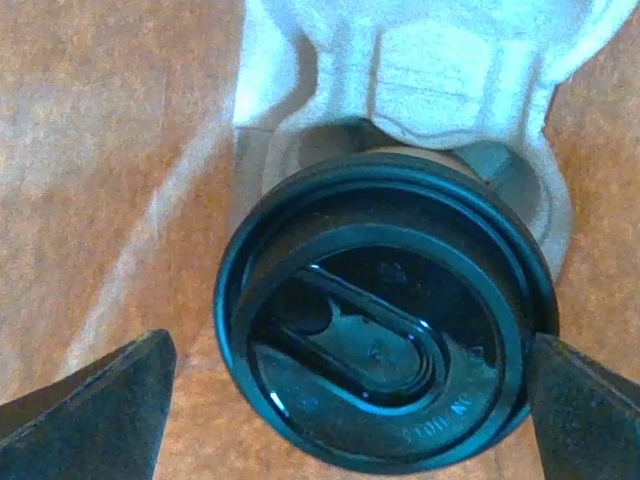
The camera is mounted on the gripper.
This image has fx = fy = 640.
- true width of the round black lid: 84 mm
- closer: the round black lid or the grey pulp carrier: The round black lid
